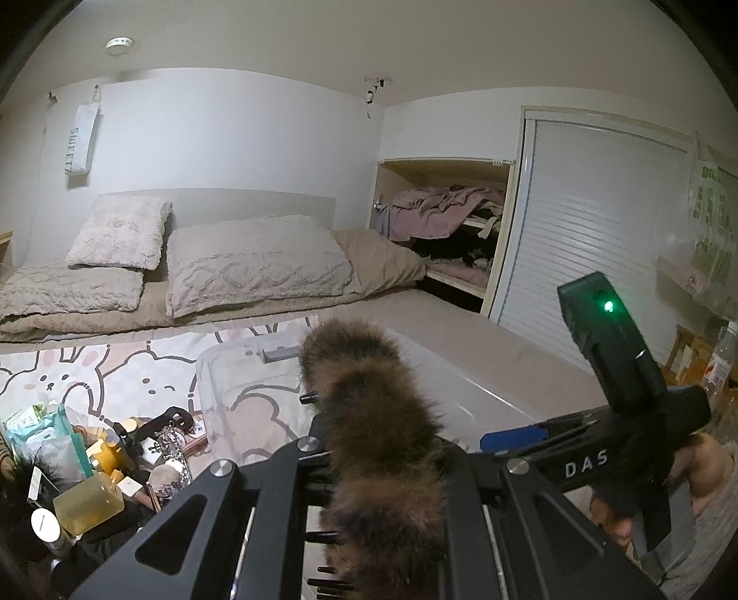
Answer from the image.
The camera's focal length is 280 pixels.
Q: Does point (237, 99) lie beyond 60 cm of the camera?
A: Yes
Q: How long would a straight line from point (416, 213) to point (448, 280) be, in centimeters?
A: 34.2 cm
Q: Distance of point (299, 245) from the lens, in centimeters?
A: 100.7 cm
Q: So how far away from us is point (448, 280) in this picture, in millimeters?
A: 1134 mm
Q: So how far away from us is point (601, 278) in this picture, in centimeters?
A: 11.0 cm
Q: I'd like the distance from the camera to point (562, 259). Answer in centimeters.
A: 74.9 cm
